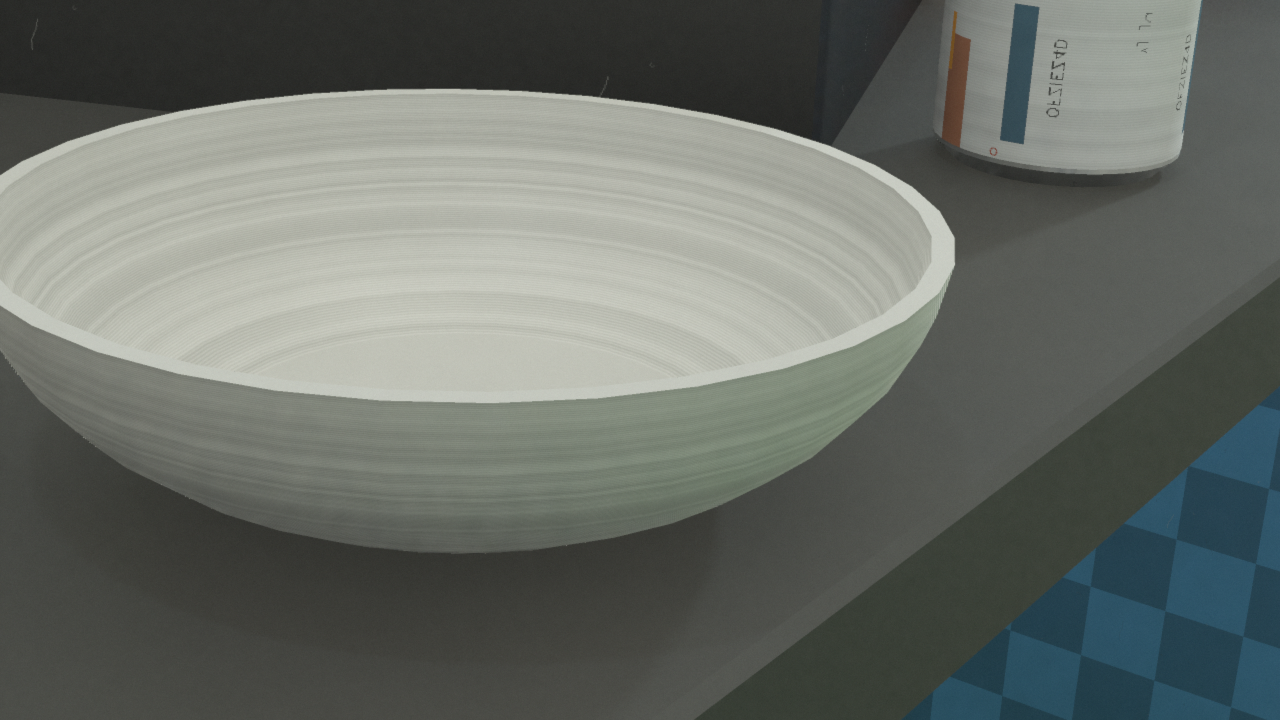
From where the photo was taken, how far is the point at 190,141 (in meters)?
0.307

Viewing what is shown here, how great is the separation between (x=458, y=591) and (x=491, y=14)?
19.8cm

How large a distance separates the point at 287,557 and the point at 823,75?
0.655 ft

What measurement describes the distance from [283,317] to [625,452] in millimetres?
105

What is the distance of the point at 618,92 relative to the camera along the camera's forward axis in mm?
414

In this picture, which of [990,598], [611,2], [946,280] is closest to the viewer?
[946,280]

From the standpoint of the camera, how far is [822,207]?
0.988ft

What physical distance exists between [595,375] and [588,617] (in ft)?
0.217

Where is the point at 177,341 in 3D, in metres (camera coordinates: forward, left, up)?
(0.290, 0.067, 0.003)

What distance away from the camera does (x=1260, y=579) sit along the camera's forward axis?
44.58 inches

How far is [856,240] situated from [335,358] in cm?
8.0

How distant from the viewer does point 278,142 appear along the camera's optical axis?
316 millimetres

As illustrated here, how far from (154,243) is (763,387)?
11.8 centimetres

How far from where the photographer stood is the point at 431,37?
41.9 cm

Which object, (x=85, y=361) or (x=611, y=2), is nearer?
(x=85, y=361)

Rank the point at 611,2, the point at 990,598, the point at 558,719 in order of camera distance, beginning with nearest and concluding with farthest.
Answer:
the point at 558,719 < the point at 990,598 < the point at 611,2

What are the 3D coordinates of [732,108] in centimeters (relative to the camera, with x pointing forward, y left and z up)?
(40.9, -1.9, 5.2)

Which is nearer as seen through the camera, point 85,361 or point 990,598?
point 85,361

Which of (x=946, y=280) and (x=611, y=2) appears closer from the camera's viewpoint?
(x=946, y=280)

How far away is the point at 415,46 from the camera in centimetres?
42.1

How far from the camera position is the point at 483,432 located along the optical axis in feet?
0.689

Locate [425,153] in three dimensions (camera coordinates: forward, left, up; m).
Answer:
(0.325, 0.035, 0.034)

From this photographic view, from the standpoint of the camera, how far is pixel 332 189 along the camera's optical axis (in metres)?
0.320
